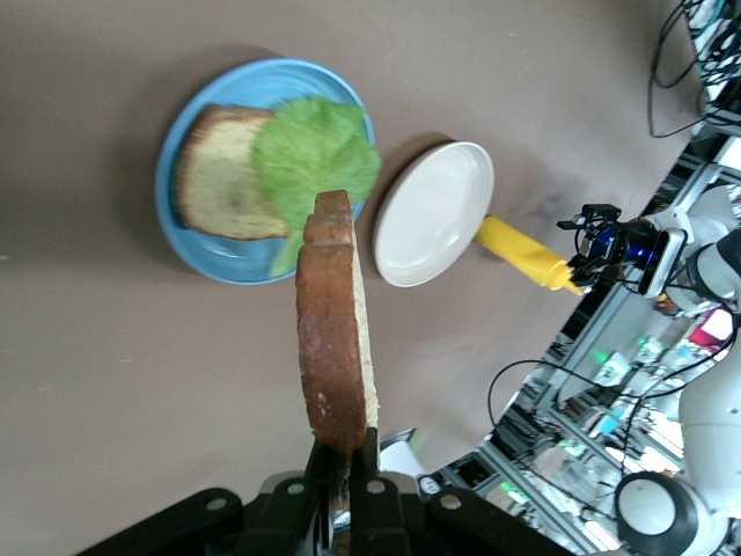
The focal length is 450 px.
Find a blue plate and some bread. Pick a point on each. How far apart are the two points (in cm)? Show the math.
Blue plate: at (263, 83), depth ≈ 34.2 cm
Bread: at (222, 203), depth ≈ 36.7 cm
Difference in the image plane ≈ 9.6 cm
Depth difference = 36.7 - 34.2 = 2.5 cm
Straight-line distance = √(difference in the image plane² + depth difference²) = √(9.6² + 2.5²) = 9.9 cm
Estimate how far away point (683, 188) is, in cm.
179.6
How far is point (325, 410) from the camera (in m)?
0.14
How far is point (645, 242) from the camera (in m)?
0.65
